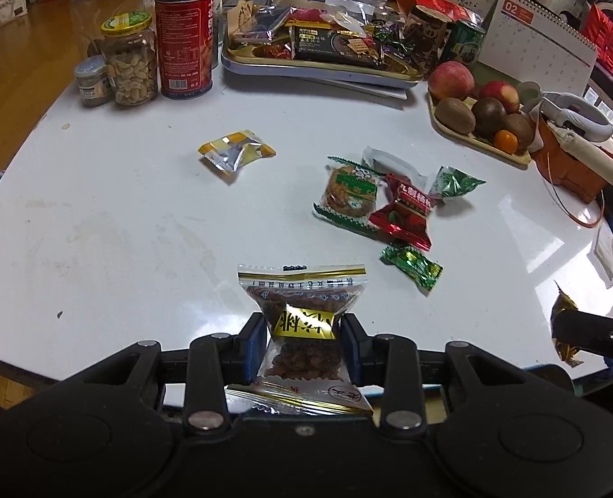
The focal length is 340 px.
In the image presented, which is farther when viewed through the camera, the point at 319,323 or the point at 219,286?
the point at 219,286

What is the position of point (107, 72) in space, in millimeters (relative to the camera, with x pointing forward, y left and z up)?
(326, 251, 221)

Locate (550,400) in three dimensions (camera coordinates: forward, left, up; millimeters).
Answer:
(55, -55, -35)

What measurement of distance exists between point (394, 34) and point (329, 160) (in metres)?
0.318

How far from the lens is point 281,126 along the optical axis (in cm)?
39.3

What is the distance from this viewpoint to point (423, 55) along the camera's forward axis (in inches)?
19.39

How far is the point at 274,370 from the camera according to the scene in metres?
0.133

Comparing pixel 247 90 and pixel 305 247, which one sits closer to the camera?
pixel 305 247

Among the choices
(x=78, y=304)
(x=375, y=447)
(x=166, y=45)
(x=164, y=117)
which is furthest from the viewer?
(x=164, y=117)

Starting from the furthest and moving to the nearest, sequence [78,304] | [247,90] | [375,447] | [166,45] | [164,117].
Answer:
1. [247,90]
2. [164,117]
3. [166,45]
4. [78,304]
5. [375,447]

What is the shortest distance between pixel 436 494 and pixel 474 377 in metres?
0.040

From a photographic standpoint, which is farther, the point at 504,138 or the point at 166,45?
the point at 504,138

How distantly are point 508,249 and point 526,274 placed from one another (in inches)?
1.51

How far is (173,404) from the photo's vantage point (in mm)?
212

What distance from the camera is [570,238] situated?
39.0 cm

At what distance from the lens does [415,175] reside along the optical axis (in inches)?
14.14

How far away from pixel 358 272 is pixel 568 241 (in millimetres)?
431

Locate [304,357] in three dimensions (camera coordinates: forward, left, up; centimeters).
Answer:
(13.4, 0.1, -4.5)

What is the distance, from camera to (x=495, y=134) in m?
0.446

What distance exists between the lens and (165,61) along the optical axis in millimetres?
349

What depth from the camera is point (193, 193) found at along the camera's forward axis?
31.8 centimetres

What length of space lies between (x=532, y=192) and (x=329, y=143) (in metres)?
0.324

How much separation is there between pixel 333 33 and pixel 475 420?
48.5 centimetres
